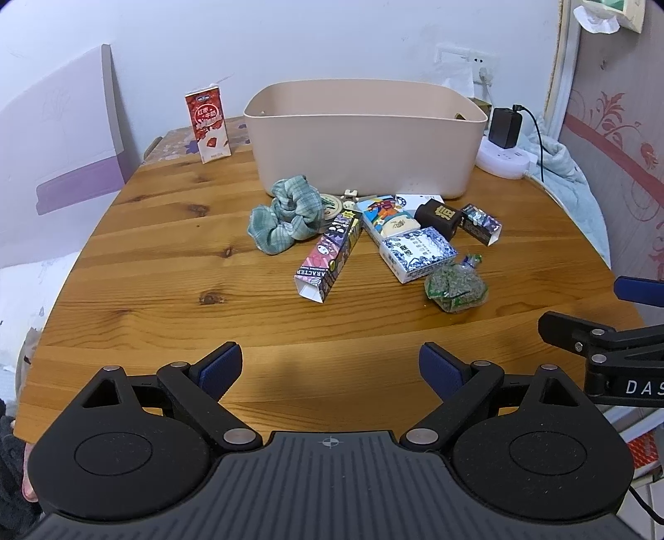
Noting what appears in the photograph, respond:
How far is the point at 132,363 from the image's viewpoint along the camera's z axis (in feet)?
0.76

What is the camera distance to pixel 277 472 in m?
0.05

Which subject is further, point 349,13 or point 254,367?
point 349,13

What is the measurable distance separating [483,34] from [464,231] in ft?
2.05

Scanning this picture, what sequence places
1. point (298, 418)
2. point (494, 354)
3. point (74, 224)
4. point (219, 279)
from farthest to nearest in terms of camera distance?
point (74, 224) → point (219, 279) → point (494, 354) → point (298, 418)

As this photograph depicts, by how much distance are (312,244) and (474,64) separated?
2.245 feet

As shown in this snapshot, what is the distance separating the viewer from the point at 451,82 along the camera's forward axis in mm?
530

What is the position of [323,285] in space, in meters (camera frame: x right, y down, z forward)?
(-0.007, 0.012, 0.272)

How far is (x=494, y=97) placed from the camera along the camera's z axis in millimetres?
666

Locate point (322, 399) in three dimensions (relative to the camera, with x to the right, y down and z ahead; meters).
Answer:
(-0.007, 0.094, 0.215)

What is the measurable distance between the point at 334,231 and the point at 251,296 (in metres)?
0.10

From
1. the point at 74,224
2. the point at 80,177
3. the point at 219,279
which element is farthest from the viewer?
the point at 74,224

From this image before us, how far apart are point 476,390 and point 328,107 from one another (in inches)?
19.38

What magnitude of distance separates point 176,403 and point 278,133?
0.985ft

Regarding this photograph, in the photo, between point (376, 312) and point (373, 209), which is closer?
point (376, 312)

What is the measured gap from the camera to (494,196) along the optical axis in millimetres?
397

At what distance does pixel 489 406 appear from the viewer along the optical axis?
0.267ft

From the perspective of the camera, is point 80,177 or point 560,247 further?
point 80,177

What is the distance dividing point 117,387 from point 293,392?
0.529 feet

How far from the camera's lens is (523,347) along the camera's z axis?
234 millimetres

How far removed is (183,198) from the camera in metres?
0.41

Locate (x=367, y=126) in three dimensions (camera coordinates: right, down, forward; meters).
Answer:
(0.037, -0.153, 0.297)

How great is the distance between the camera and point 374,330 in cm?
25.6
